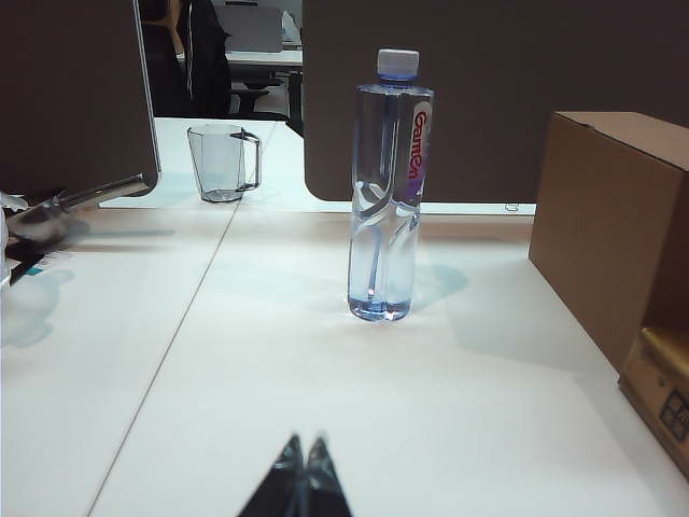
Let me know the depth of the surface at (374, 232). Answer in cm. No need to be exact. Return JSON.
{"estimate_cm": 42}
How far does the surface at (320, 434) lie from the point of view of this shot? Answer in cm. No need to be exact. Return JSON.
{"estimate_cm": 33}
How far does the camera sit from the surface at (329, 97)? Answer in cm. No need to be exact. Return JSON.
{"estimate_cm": 64}
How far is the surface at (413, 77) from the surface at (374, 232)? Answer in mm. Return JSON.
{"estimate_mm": 129}
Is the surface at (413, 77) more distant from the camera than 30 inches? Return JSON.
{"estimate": false}
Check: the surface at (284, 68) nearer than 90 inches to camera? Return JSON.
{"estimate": false}
